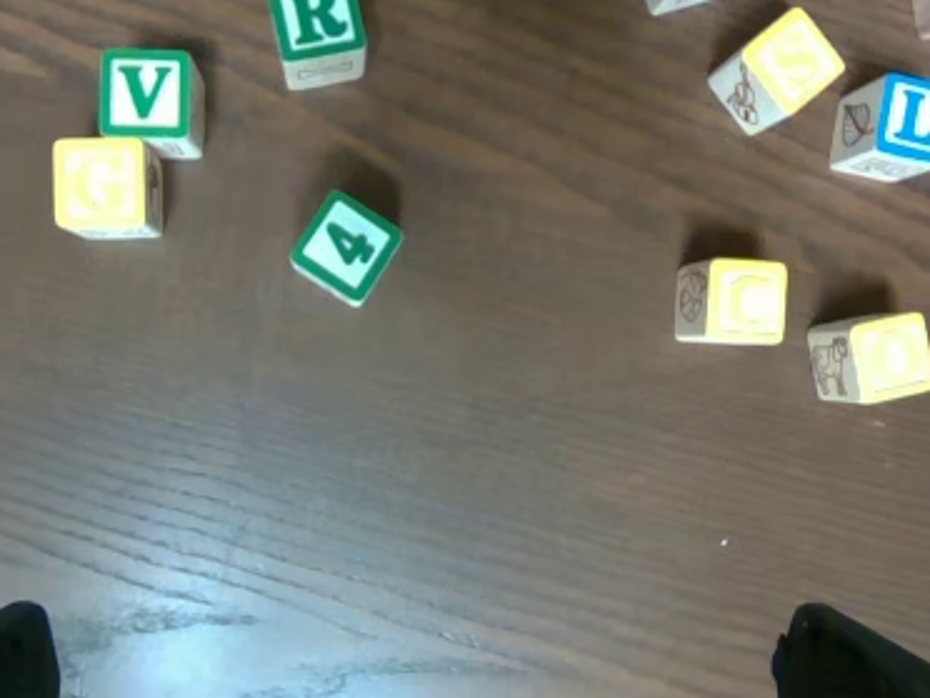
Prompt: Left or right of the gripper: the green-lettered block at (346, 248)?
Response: left

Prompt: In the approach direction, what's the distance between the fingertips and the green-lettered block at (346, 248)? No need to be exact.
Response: approximately 20 cm

